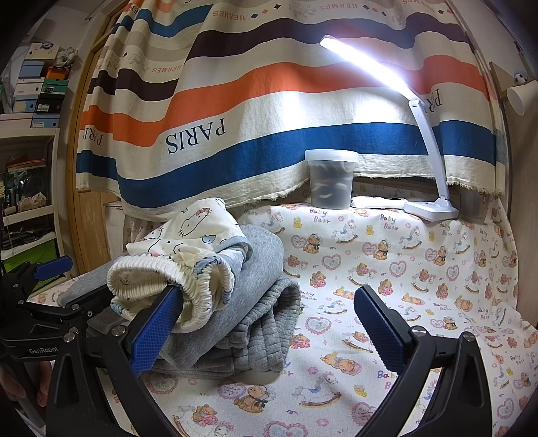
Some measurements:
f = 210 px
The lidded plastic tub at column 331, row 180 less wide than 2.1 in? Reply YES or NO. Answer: NO
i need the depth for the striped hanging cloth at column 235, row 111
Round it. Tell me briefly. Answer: Depth: 12 in.
